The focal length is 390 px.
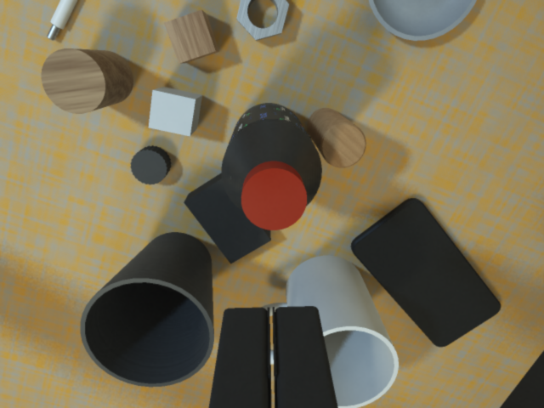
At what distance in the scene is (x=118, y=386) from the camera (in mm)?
398

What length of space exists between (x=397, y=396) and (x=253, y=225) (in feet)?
0.835

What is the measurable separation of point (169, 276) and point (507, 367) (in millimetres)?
363

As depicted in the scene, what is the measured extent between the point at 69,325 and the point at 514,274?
42.0 cm

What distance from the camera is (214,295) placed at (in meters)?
0.363

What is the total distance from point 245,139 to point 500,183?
0.797 feet

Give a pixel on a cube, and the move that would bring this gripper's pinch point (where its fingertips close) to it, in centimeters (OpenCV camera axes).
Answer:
(191,36), offset (-5.4, -14.6, 15.1)

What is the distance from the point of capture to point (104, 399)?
403mm

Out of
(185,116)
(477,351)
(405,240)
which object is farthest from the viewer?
(477,351)

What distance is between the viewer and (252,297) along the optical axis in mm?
365

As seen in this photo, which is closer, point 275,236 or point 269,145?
point 269,145

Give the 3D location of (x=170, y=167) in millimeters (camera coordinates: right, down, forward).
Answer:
(-82, -29, 317)

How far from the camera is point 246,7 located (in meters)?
0.265

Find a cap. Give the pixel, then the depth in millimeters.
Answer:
(150, 165), 303 millimeters

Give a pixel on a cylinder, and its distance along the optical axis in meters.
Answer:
(336, 138), 0.237 meters

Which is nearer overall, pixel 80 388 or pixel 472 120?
pixel 472 120

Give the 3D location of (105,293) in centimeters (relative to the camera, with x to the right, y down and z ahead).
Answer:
(-11.5, 6.2, 27.1)

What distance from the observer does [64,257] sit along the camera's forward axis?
346 millimetres

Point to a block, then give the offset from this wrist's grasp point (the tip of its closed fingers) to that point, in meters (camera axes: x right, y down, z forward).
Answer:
(174, 110), offset (-0.067, -0.099, 0.161)

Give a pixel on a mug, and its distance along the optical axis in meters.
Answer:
[343, 310], 0.274 meters

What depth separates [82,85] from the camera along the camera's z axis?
0.242 metres

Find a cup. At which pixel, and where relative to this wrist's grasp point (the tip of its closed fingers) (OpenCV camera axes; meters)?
(154, 315), offset (-0.098, 0.059, 0.215)

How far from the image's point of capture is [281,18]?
0.878 ft
